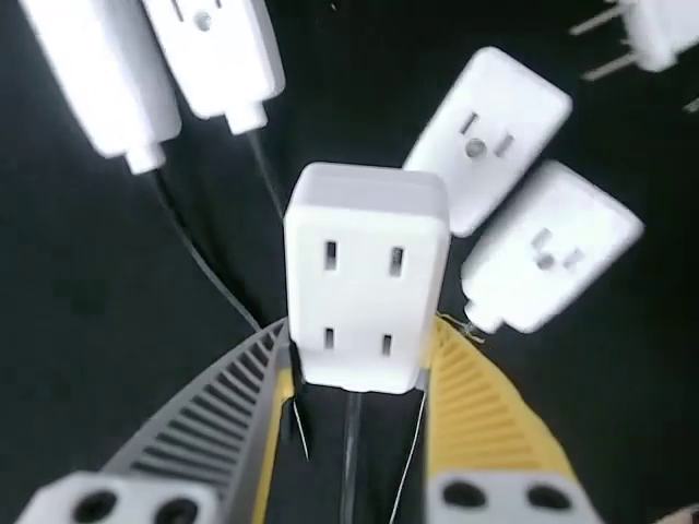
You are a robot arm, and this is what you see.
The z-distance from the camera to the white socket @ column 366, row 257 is 10.0 centimetres.
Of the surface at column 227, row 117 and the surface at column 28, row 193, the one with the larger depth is the surface at column 28, row 193.
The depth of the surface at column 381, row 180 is 10.2 centimetres.
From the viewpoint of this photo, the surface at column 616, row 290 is 17.3 centimetres away.
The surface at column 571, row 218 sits 14.5 centimetres from the camera.
